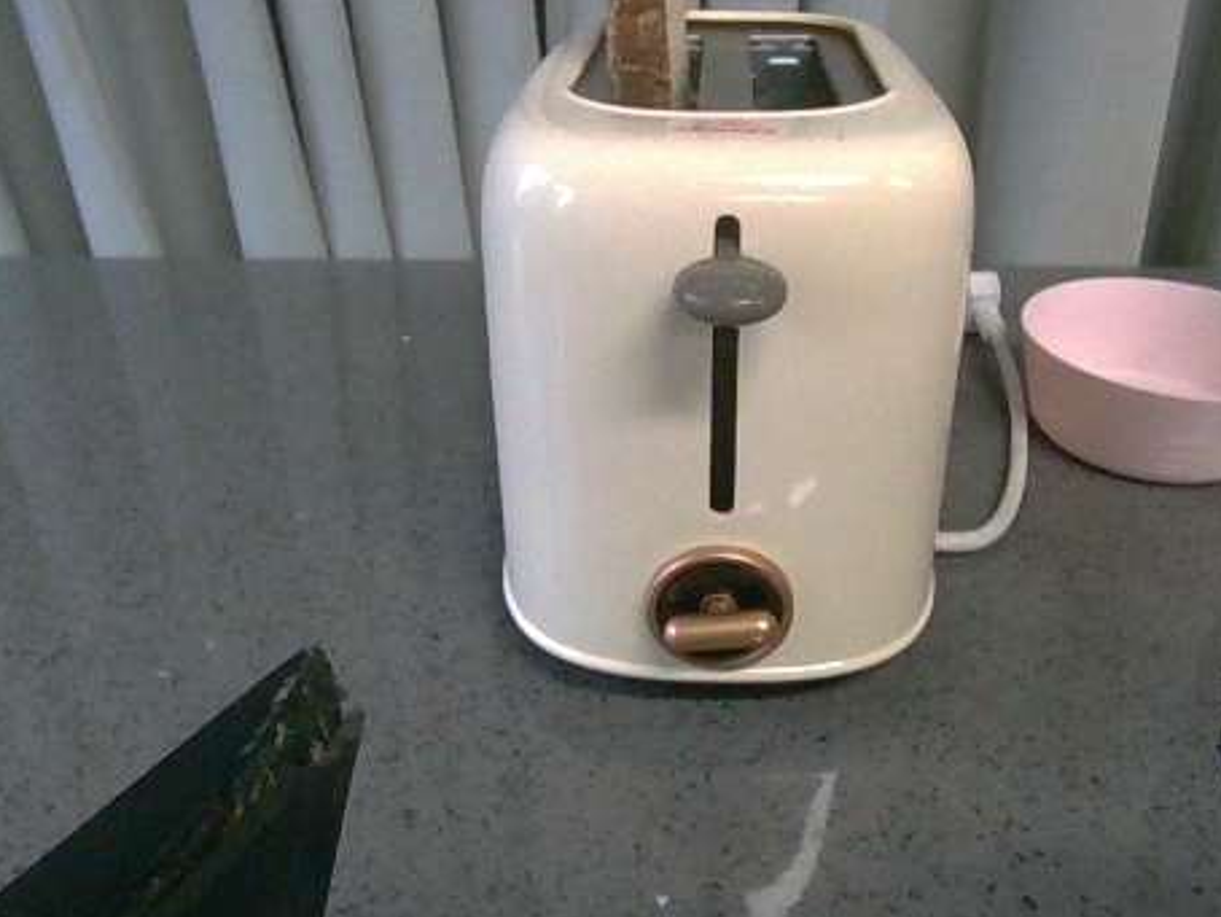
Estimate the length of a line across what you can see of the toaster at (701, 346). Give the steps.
Actual size ≈ 12.0 cm
Opposite edges: (490, 346), (958, 346)
Size in the image = 958 - 490 = 468 px
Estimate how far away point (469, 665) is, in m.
0.33
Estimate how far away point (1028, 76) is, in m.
0.59
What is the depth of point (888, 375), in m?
0.26
